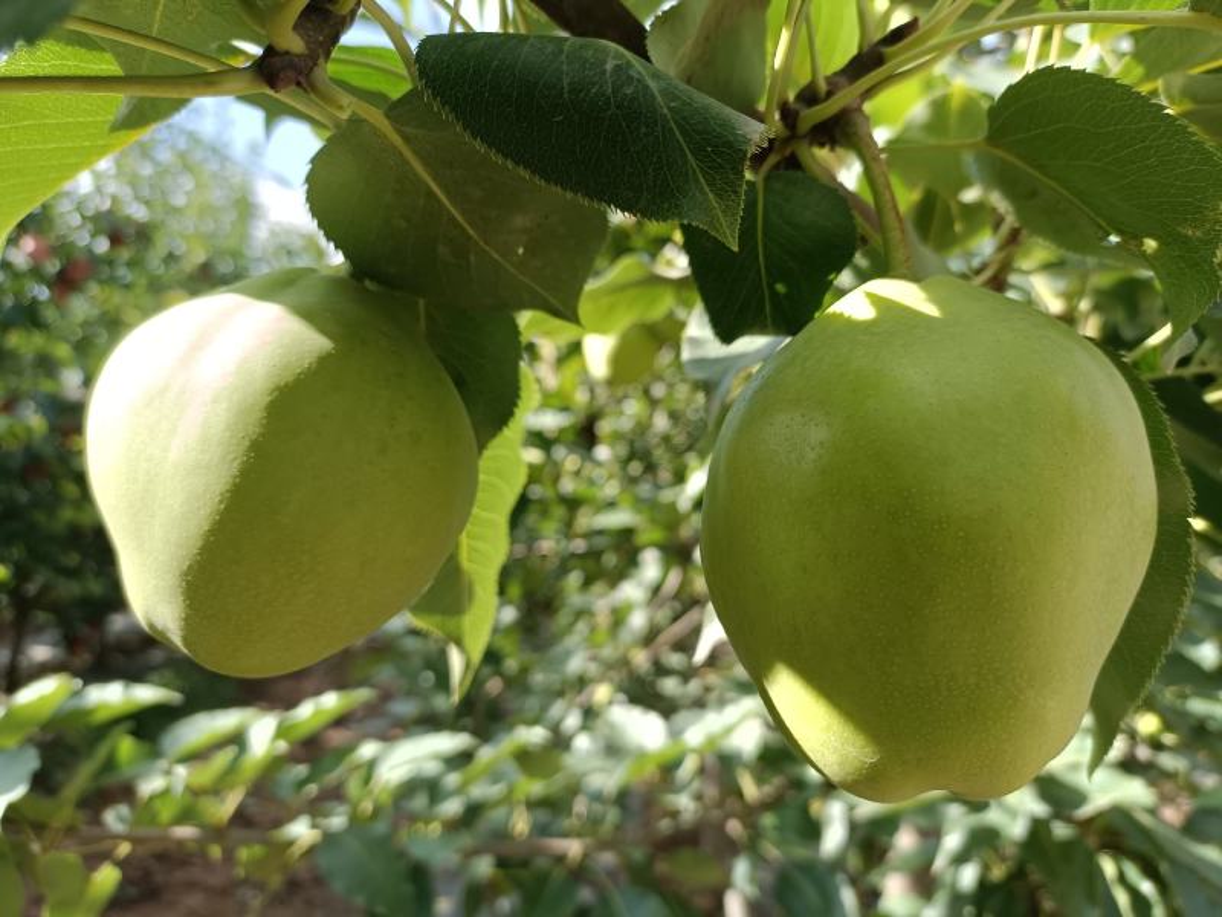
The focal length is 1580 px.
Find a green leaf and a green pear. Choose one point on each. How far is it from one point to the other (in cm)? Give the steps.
Green leaf: pixel (1154, 589), depth ≈ 30.5 cm
Green pear: pixel (931, 534), depth ≈ 25.1 cm
Difference in the image plane ≈ 5.6 cm
Depth difference = 30.5 - 25.1 = 5.4 cm
Total distance = sqrt(difference in the image plane^2 + depth difference^2) = sqrt(5.6^2 + 5.4^2) = 7.8 cm
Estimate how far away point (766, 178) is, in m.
0.322
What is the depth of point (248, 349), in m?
0.295
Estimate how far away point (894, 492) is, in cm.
25.2
